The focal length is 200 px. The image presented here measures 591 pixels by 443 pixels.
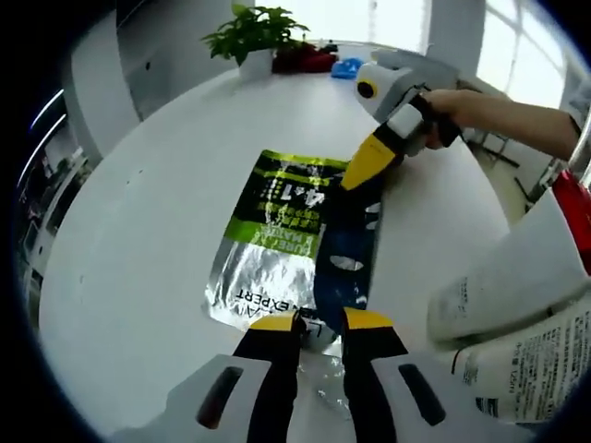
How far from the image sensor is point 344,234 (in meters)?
0.16

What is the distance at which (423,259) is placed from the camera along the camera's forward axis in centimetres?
14.2

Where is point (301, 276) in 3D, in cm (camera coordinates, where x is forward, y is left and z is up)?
(13.9, 0.9, -3.5)

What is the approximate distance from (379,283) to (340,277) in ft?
0.10

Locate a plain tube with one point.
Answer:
(517, 295)

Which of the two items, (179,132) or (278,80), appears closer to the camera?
(179,132)

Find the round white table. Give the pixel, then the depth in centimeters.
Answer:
(148,211), 18.5 centimeters

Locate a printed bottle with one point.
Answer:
(545, 369)

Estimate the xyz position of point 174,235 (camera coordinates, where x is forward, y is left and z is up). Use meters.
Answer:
(0.162, 0.143, -0.008)

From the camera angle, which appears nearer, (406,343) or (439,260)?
(406,343)

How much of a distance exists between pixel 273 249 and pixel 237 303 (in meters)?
0.05

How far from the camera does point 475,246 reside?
145 mm

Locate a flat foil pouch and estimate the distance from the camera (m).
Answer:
(295,231), 0.161 m

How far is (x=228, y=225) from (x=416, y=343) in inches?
7.13

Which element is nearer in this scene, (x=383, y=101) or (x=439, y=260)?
(x=439, y=260)

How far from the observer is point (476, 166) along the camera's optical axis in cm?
22.4

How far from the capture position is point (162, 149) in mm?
282

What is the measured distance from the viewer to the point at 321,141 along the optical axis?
24.3 centimetres

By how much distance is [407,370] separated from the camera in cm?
5.0

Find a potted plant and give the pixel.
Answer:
(251, 37)

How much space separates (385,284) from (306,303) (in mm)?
59

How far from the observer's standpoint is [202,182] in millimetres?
206
